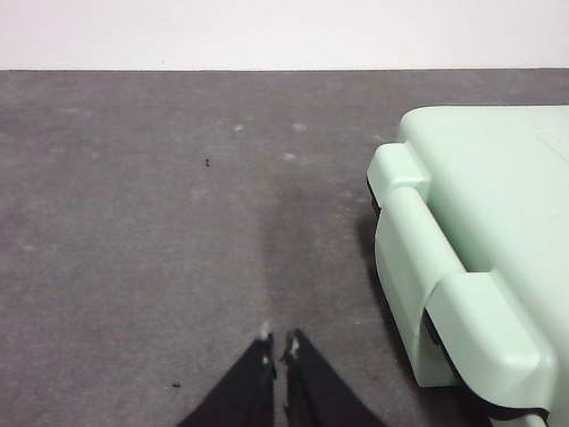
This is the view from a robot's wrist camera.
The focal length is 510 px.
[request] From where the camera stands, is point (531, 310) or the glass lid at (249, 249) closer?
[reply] not in frame
[request] Which one's nearer, point (418, 163) or the dark grey table at (93, 215)?
[reply] point (418, 163)
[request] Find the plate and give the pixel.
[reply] not in this picture
